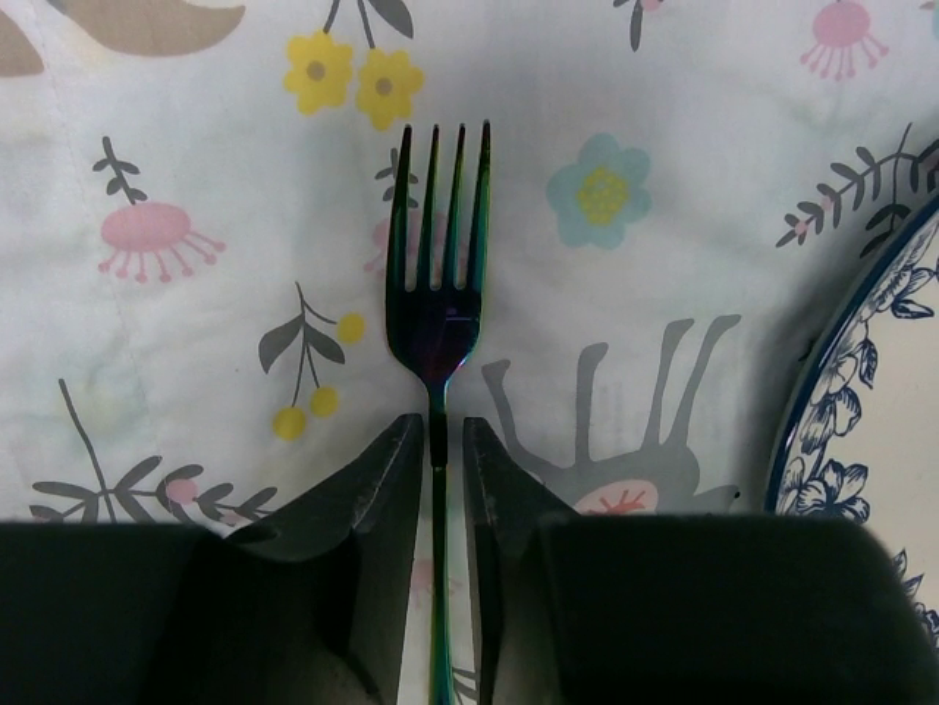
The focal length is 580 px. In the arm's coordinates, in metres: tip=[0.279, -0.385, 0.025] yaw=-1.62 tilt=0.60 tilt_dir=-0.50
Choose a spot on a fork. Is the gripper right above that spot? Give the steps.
Fork: at (437, 309)
Spot straight below the gripper: (442, 427)
Error right in the image ≈ -0.002 m
Error up in the image ≈ 0.033 m
Image right, in the arm's axes = (cos(yaw), sin(yaw)) = (cos(-1.62), sin(-1.62)) = (-0.049, -0.999)
Image up, in the arm's axes = (-sin(yaw), cos(yaw)) = (0.999, -0.049)
Move = error right · image right + error up · image up = -0.002 · (-0.049, -0.999) + 0.033 · (0.999, -0.049) = (0.033, 0.000) m
Target = tip + move = (0.279, -0.385) + (0.033, 0.000) = (0.312, -0.385) m
Distance to move = √(0.033² + 0.000²) = 0.033 m
Lined up (within 0.02 m)? 0.033 ≥ 0.02, so no
